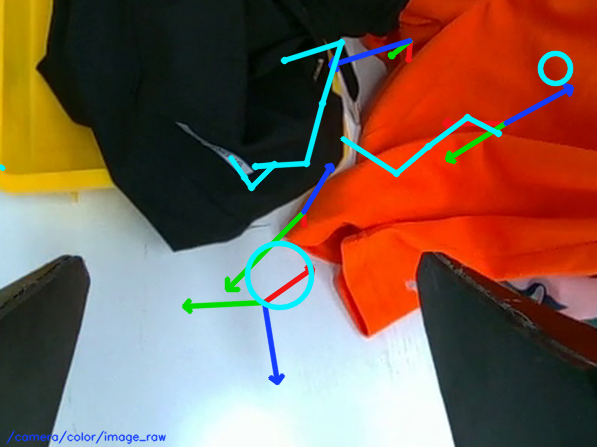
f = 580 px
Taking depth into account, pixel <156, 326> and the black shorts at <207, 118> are 16.1 cm apart.
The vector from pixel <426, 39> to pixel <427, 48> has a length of 1.8 cm.
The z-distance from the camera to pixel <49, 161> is 41.8 cm.
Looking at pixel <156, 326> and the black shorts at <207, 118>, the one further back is pixel <156, 326>.
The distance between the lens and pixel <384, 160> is 41.8 cm.
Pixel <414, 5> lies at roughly 43.4 cm from the camera.
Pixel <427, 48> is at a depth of 42.1 cm.
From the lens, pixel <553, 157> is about 34.9 cm away.
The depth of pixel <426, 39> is 43.5 cm.
